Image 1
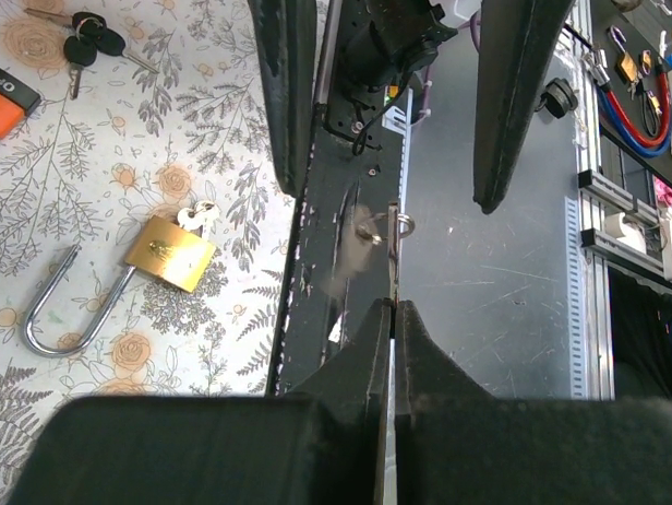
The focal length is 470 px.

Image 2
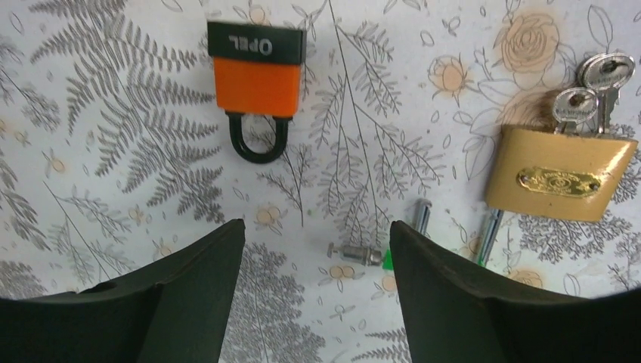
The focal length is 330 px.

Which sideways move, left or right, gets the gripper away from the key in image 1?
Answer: right
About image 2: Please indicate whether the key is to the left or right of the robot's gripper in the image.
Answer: right
